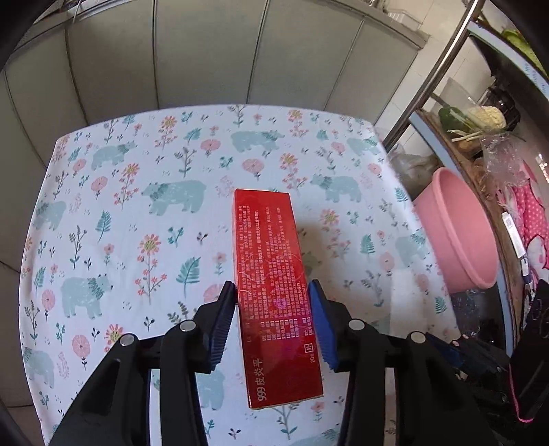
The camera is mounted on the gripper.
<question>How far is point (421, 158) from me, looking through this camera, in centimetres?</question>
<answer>Looks like 54.0 centimetres.</answer>
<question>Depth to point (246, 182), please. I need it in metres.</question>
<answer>Roughly 0.210 metres.</answer>
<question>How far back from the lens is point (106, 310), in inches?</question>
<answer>The camera is 4.9 inches from point (106, 310).</answer>
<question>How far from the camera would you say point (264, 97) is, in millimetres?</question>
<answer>The depth is 808 millimetres.</answer>
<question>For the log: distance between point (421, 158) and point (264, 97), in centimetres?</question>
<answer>It's about 69.3 centimetres.</answer>
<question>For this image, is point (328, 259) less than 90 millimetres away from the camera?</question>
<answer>No</answer>
